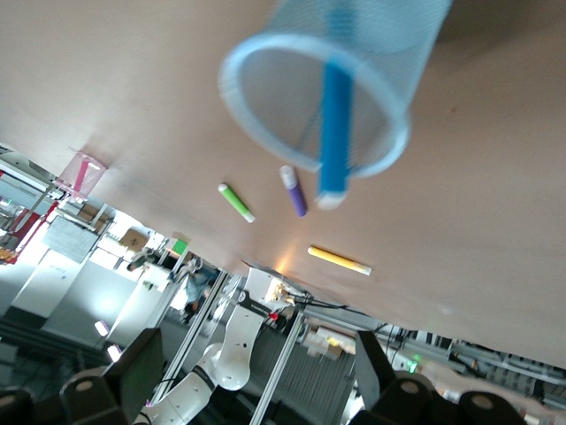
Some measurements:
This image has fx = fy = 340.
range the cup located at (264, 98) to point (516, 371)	51 inches.
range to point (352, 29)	7 inches.
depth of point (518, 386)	45 inches.
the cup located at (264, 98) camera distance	7 inches.
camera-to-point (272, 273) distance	48 inches.
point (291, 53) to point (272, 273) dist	42 inches.
